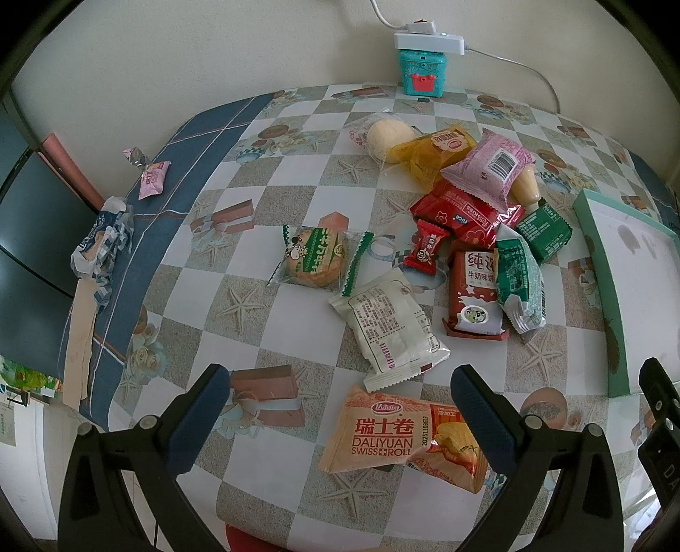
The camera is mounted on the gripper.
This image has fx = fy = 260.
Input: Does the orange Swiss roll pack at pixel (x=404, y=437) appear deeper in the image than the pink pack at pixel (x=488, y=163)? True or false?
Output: False.
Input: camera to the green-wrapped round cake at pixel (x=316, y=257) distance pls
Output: 208 mm.
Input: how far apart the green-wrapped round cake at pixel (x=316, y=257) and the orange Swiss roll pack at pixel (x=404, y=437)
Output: 147 mm.
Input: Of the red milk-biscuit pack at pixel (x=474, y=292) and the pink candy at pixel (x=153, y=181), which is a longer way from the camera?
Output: The pink candy.
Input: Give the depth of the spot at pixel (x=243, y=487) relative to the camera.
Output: 155 mm.
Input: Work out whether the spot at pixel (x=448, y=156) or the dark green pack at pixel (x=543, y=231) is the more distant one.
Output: The spot at pixel (x=448, y=156).
